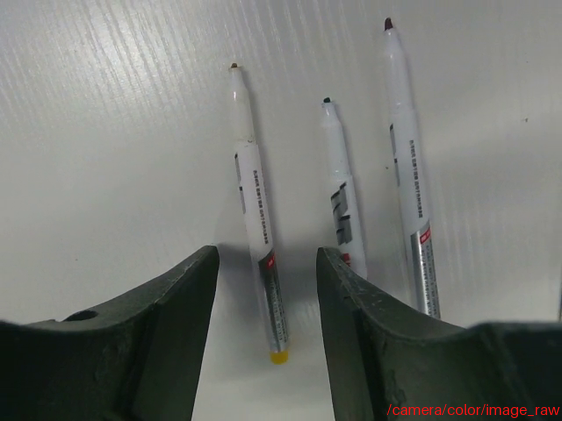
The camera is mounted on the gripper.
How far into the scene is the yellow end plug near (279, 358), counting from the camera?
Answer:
15.9 cm
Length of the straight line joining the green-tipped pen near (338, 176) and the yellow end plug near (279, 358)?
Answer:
8.8 cm
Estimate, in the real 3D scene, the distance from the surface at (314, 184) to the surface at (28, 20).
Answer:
12.8 cm
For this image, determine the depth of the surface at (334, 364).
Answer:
9.8 cm
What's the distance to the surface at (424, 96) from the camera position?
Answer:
13.0 cm
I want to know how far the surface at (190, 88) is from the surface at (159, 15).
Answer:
2.8 cm
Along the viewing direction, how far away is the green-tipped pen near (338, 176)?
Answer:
13.9 cm
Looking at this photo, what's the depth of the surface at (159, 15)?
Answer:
12.8 cm
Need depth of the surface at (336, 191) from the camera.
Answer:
14.1 cm
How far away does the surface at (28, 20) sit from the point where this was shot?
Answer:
13.1 cm
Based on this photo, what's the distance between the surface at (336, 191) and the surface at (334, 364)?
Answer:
6.8 cm
